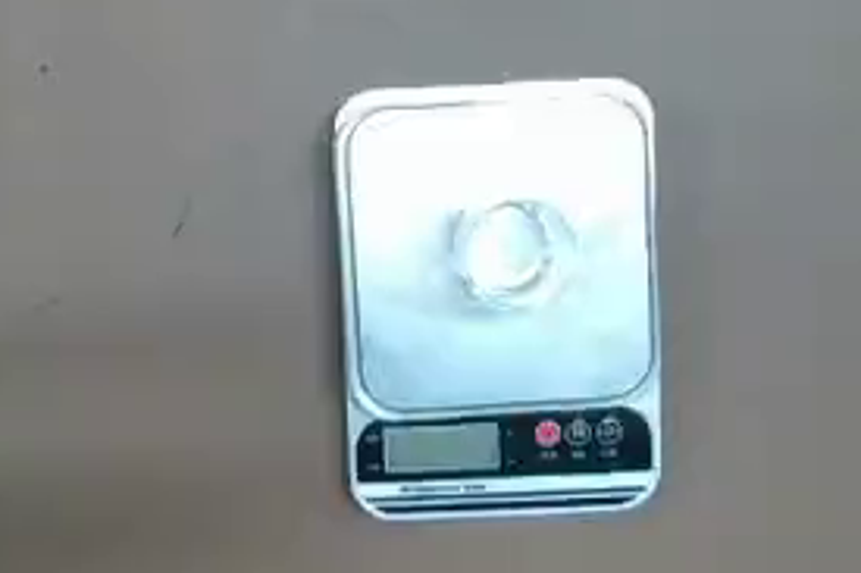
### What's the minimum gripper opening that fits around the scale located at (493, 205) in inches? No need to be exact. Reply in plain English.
6 inches

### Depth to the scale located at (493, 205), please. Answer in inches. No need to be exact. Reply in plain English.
The depth is 22 inches.

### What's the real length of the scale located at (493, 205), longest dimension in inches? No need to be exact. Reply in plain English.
8 inches, roughly.

